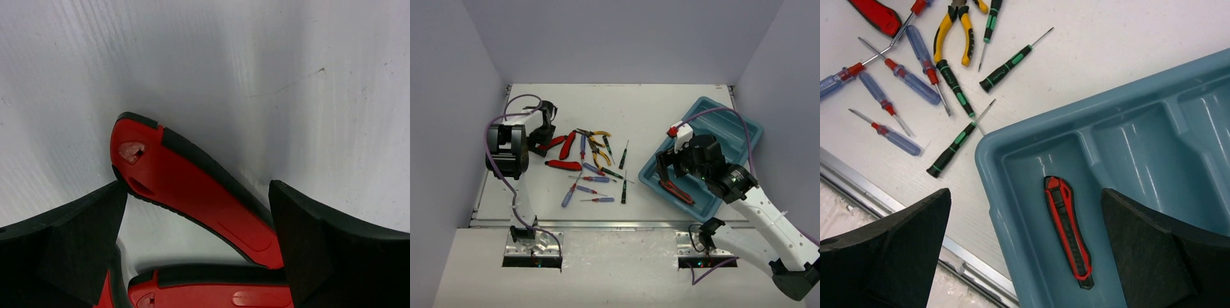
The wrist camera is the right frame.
required lateral move for the red-black utility knife at column 1069, row 230 = Right.
forward distance from the jaw tips along the tool axis to the red-black utility knife at column 1069, row 230 = 67 mm.
